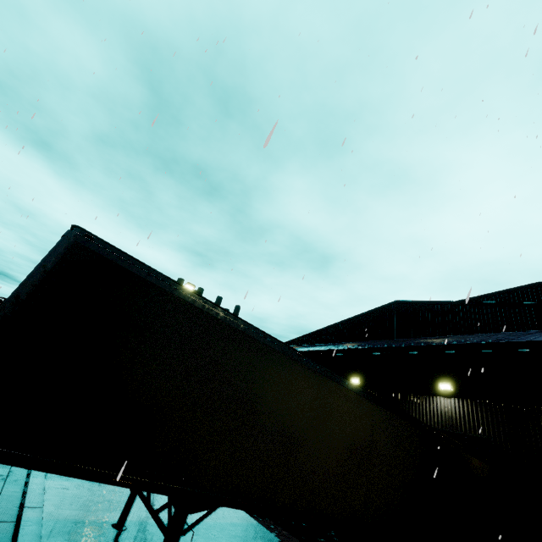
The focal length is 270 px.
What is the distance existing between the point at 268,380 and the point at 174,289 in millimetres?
2581

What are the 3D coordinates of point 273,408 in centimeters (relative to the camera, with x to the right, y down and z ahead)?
(4, 269, 529)

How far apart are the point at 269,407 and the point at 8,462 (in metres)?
3.70

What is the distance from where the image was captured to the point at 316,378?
6.17 meters

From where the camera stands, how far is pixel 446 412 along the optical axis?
1228cm

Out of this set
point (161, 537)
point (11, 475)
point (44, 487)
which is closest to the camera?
point (161, 537)

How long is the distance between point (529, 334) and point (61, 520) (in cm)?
1354

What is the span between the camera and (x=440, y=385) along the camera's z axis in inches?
504

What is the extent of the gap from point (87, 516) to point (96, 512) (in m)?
0.26

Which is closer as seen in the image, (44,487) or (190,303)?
(190,303)

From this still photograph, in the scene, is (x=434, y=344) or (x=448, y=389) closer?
(x=434, y=344)

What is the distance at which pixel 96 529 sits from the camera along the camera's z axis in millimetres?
5055

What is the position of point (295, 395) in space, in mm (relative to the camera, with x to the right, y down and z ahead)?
(507, 2622, 5688)

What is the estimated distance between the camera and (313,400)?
5.96 metres

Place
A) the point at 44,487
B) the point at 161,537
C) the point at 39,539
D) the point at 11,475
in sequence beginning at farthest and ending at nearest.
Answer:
the point at 11,475 > the point at 44,487 > the point at 161,537 > the point at 39,539

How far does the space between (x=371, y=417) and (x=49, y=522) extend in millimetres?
6962

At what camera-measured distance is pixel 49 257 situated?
3.77 metres

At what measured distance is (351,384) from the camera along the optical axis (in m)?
6.88

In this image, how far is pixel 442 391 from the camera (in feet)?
41.9

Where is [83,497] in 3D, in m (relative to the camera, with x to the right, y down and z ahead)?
(-4.29, 5.18, 6.19)

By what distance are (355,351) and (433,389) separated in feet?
20.2

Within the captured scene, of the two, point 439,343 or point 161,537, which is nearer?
point 161,537

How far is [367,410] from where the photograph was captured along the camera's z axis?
6.96m
